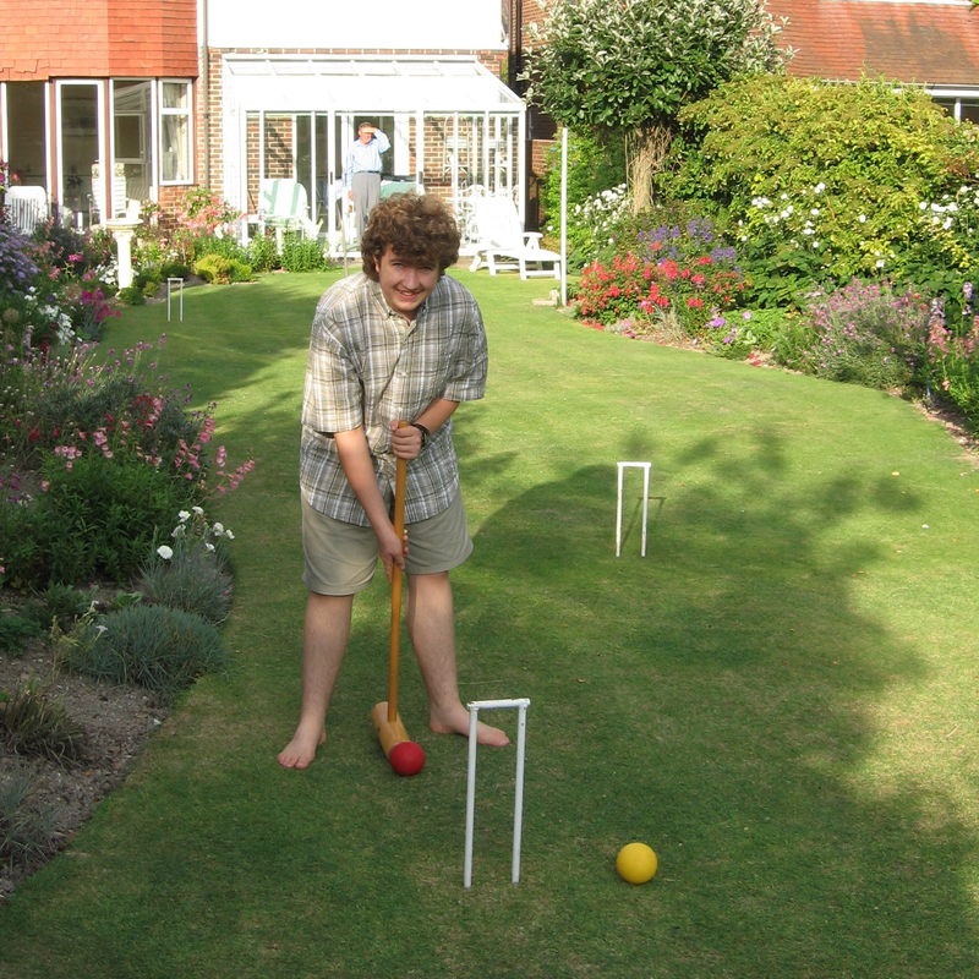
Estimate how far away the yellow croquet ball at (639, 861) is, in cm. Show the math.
Opposite edges: (615, 863), (658, 863)
Actual size ≈ 11.7 cm
Apparent size = 658 − 615 = 43 px
Focal length ≈ 1460 px
Depth = focal length × actual size ÷ apparent size = 1460 × 11.7 ÷ 43 = 397.3 cm
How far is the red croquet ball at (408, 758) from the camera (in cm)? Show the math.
Opposite edges: (387, 758), (425, 758)
Actual size ≈ 11.5 cm
Apparent size = 425 − 387 = 38 px
Depth = focal length × actual size ÷ apparent size = 1460 × 11.5 ÷ 38 = 441.8 cm
